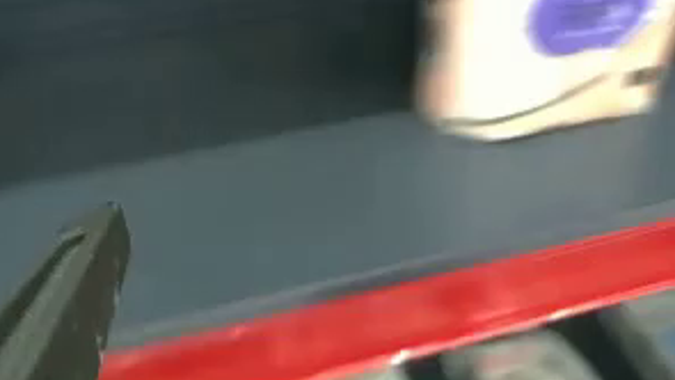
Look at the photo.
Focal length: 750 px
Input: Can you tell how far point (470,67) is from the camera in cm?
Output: 44.6
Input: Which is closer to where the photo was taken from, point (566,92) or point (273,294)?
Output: point (273,294)
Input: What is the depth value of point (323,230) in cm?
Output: 41.3
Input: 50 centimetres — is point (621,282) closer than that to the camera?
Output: yes
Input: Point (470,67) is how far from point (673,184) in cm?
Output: 13.3
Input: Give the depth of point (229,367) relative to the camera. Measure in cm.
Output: 37.4
